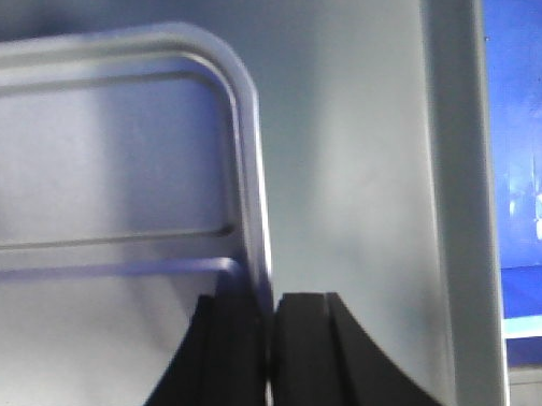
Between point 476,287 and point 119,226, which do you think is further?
point 476,287

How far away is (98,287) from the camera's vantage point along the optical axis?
0.13 metres

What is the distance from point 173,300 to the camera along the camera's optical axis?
0.13m

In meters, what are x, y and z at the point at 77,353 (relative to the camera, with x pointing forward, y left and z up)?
(0.132, 0.048, -0.038)

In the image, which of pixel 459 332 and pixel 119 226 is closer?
pixel 119 226

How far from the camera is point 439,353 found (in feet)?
0.60

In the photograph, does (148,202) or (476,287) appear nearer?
(148,202)

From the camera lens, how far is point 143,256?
12.6 cm

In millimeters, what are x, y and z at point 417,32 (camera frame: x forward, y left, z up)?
(165, -46, 54)

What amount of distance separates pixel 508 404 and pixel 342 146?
0.344ft

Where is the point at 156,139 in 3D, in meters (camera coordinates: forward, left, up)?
(0.119, 0.026, 0.015)

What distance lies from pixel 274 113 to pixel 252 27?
0.03m

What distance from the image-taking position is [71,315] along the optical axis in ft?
0.43

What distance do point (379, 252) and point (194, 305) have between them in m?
0.07

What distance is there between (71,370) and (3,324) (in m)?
0.02

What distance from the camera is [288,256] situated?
0.17 meters

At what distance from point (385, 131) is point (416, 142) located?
11 millimetres

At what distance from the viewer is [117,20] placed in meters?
0.16

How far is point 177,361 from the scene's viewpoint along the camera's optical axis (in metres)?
0.09

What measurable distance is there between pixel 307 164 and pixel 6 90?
0.09 metres

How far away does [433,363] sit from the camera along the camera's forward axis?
185mm
